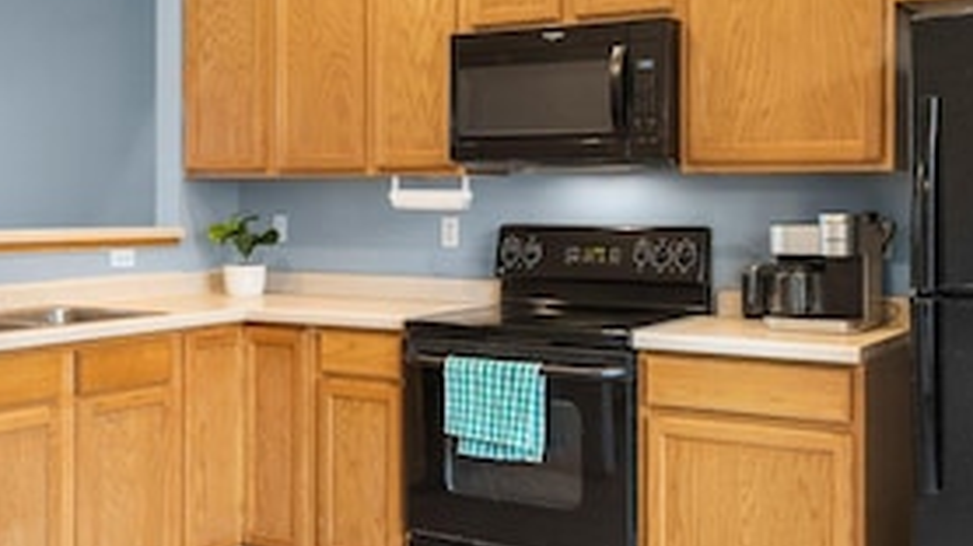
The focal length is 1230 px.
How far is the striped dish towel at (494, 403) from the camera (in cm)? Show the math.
Endpoints: (496, 358), (496, 463)
True size ≈ 29.2 cm
Size in the image = 463 − 358 = 105 px
Depth = focal length × true size ÷ size in the image = 1230 × 29.2 ÷ 105 = 342.1 cm
